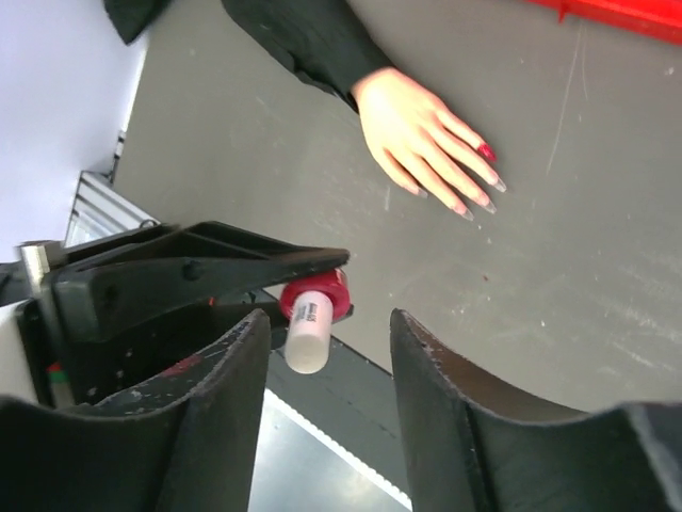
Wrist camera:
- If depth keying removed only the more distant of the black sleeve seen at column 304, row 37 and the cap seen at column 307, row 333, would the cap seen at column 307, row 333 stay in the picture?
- yes
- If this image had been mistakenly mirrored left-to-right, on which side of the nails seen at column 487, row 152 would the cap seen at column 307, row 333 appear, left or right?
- right
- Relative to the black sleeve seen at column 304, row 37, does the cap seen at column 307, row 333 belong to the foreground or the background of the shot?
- the foreground
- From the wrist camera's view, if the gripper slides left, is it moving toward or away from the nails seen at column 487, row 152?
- away from
